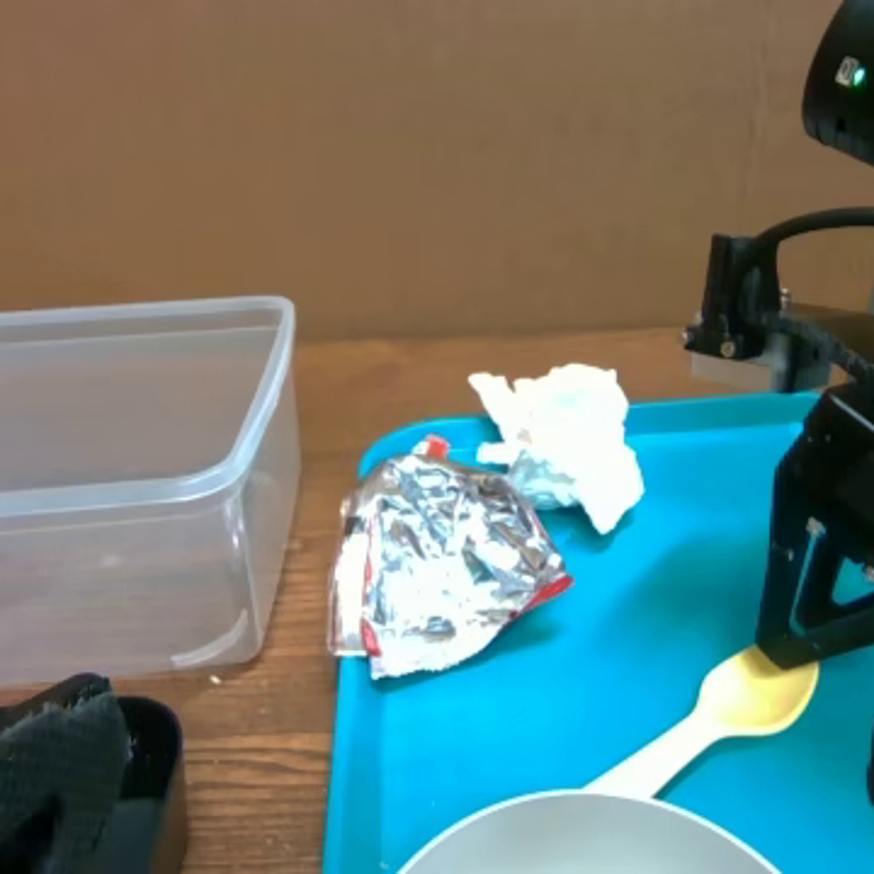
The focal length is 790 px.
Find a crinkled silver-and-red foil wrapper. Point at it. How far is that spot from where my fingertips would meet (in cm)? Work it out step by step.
Where the fingertips would meet: pixel (493, 718), depth ~ 9.5 cm
Crinkled silver-and-red foil wrapper: pixel (445, 569), depth ~ 31.5 cm
Ahead = object depth - fingertip depth = 31.5 - 9.5 = 22.0 cm
Right of the fingertips ~ -2.2 cm
Down from the fingertips ~ 1.8 cm
Straight-line distance = sqrt(ahead**2 + right**2 + down**2) = sqrt(22.0**2 + (-2.2)**2 + 1.8**2) = 22.2 cm
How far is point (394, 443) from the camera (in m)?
0.45
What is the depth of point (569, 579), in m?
0.32
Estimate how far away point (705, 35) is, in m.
0.52
